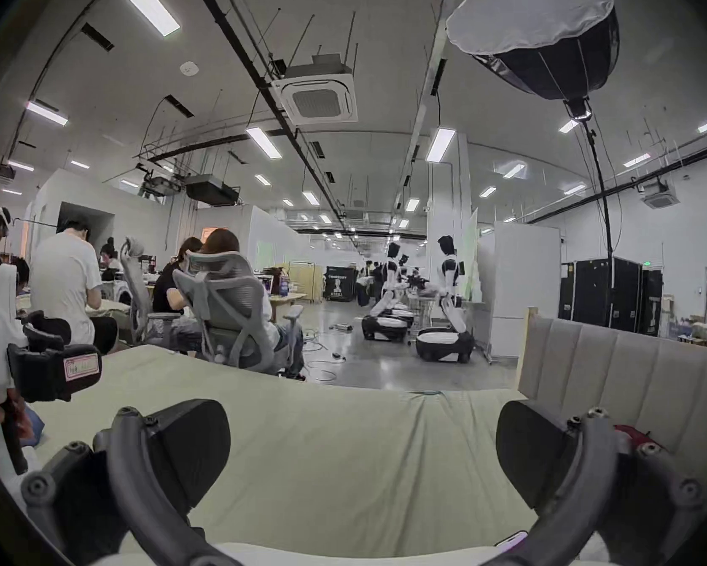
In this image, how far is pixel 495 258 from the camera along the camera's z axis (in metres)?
2.626

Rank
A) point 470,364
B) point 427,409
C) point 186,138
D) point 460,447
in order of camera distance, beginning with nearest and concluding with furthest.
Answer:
point 460,447
point 427,409
point 470,364
point 186,138

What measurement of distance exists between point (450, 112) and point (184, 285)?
5.971 metres

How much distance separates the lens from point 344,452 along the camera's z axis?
1.725 feet

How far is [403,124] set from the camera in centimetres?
501.7

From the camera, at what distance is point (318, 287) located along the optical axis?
7589mm

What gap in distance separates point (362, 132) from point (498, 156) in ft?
13.112

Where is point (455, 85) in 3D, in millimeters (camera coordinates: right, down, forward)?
(1974, -3939, 3401)

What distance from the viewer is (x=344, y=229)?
7.967 m

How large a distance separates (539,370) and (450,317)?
2.107 meters

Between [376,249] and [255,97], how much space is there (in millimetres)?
5658

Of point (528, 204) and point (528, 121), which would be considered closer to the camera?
point (528, 121)

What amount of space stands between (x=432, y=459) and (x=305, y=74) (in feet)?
11.534

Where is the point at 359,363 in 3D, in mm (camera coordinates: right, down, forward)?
(66, 892, 2580)

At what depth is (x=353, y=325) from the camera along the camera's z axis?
4.653 metres

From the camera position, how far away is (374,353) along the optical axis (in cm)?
299.9

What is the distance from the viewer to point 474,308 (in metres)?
3.259

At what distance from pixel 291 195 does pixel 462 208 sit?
5475mm

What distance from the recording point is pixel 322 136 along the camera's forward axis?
19.331ft

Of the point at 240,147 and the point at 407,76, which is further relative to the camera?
the point at 240,147

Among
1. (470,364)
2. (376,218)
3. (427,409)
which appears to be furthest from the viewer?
(376,218)

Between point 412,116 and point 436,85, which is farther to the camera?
point 412,116

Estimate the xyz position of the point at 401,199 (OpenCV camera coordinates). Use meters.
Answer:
(1.563, -2.740, 7.415)
